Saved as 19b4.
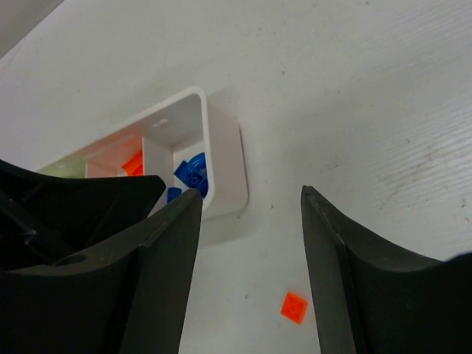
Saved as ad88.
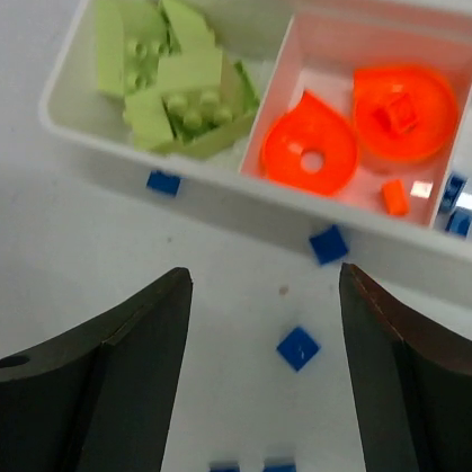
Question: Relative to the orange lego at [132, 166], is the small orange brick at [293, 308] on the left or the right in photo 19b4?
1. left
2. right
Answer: 2.

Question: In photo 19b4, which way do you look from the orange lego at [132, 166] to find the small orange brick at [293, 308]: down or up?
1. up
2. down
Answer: 2.

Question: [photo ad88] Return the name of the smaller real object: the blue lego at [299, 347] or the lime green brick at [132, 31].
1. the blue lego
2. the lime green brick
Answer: 1.

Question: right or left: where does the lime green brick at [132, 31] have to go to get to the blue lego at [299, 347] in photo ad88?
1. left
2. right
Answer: 2.

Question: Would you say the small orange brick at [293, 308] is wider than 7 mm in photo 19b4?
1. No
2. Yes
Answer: 2.

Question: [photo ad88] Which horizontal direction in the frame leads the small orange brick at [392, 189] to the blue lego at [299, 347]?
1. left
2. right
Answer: 1.

